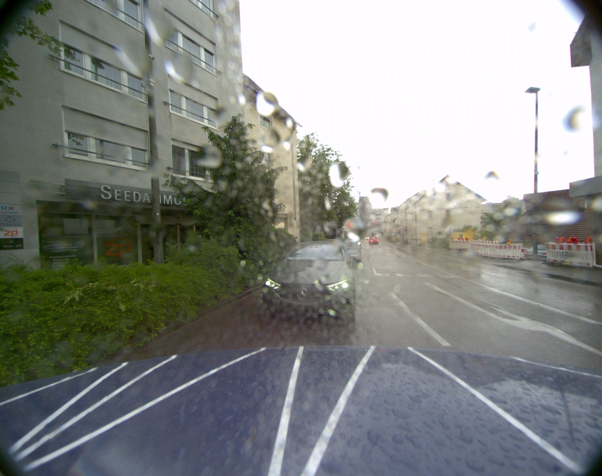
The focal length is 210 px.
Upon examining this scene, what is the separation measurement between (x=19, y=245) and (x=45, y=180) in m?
1.92

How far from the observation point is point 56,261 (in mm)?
8100

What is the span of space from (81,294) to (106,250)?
8245mm

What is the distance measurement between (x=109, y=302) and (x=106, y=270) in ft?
28.0

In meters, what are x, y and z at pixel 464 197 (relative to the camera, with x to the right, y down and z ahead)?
(26.96, -7.11, 35.04)

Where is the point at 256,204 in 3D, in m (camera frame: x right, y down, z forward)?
(-1.56, -1.20, 7.16)

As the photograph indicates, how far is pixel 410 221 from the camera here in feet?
143

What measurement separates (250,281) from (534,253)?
53.8ft

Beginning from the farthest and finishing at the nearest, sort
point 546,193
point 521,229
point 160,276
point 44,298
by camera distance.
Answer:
point 546,193, point 521,229, point 160,276, point 44,298

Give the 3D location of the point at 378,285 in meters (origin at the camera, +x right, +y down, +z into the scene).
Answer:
(2.75, 1.61, 7.60)

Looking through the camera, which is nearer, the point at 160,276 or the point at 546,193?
the point at 160,276

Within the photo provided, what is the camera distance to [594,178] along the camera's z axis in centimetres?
904

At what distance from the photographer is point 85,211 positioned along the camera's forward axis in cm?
840

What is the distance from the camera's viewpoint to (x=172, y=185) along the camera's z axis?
22.0 feet

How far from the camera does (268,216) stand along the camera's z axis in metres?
7.66

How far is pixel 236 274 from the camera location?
576cm

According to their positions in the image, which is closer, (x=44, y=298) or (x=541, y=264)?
(x=44, y=298)

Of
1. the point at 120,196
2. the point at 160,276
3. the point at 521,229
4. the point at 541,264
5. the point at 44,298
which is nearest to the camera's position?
the point at 44,298

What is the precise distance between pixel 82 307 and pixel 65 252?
861 centimetres

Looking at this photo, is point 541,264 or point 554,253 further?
point 541,264

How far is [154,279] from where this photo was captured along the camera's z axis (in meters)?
4.09

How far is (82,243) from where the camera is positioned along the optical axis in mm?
8677

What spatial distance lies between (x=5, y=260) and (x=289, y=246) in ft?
29.4
